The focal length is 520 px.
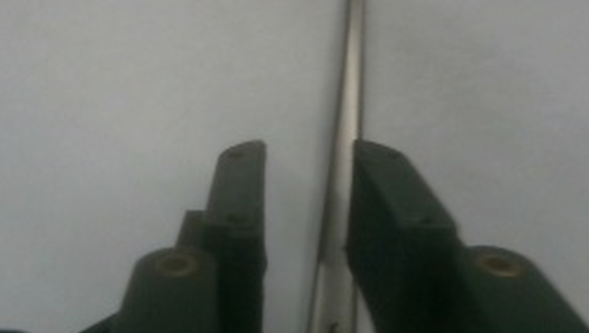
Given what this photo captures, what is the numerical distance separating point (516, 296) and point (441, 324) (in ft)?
0.041

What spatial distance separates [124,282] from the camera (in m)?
0.130

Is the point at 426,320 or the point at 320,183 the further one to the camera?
the point at 320,183

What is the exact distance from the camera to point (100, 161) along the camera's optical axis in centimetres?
13.3

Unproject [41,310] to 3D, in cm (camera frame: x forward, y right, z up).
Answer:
(12.8, -6.5, -3.7)

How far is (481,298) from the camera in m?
0.064

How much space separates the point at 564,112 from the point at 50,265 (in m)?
0.141

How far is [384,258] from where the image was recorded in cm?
8.0

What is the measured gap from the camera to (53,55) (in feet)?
0.441

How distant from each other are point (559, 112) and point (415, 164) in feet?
0.138

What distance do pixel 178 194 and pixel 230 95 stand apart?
0.030 metres

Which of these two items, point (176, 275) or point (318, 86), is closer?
point (176, 275)

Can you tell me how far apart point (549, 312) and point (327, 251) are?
2.94 inches

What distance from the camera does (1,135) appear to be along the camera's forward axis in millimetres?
131

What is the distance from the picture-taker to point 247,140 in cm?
13.6

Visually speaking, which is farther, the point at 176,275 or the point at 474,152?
the point at 474,152

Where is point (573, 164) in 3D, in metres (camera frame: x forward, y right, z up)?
(0.141, 0.074, 0.001)

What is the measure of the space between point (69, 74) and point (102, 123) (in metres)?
0.017

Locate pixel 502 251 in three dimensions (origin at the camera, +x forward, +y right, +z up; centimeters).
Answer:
(7.5, 2.9, -1.2)

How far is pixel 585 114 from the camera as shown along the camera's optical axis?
142 mm

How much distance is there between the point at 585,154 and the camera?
14.1 centimetres
